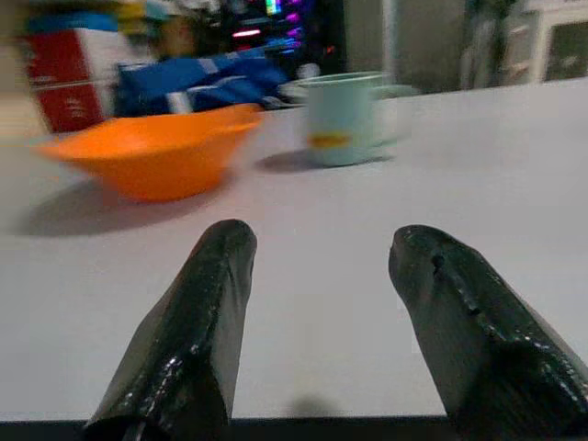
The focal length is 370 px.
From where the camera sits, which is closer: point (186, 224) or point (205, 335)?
point (205, 335)

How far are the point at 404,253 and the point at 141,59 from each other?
1.079 meters

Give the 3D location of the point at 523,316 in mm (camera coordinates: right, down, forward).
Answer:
(39, 17, 63)

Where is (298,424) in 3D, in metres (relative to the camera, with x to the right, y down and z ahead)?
(0.001, 0.069, 0.123)

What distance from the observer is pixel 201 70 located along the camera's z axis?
2.576ft

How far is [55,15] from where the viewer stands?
804mm

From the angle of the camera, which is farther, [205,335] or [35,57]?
[35,57]

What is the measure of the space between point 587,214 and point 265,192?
0.739ft

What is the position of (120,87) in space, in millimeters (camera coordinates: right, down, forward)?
(-385, -285, 824)

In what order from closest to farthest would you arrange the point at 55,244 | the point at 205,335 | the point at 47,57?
1. the point at 205,335
2. the point at 55,244
3. the point at 47,57

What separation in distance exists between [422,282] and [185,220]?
0.770ft

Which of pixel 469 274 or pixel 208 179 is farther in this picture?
pixel 208 179

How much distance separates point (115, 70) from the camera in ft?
2.689

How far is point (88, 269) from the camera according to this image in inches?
9.31

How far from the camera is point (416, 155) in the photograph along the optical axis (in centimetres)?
36.2

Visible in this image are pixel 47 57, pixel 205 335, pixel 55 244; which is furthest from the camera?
pixel 47 57

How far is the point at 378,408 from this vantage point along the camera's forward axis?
0.405 ft

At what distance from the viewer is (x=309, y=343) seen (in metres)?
0.154

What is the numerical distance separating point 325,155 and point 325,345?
23.1 cm

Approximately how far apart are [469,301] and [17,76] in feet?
3.450

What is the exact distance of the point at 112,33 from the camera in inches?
34.53

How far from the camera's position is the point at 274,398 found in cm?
13.3
